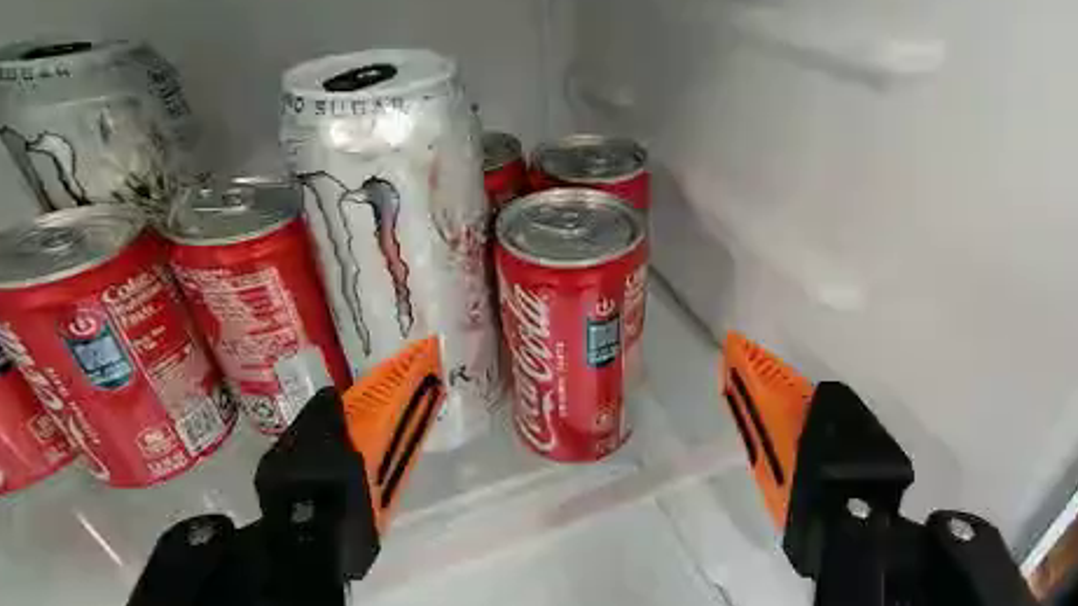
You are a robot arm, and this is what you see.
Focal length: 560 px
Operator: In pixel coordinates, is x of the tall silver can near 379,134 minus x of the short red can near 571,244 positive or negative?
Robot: Negative.
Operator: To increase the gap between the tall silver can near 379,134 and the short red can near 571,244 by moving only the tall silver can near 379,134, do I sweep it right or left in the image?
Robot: Left.
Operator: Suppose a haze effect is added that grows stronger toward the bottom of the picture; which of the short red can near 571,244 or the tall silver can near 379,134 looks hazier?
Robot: The short red can.
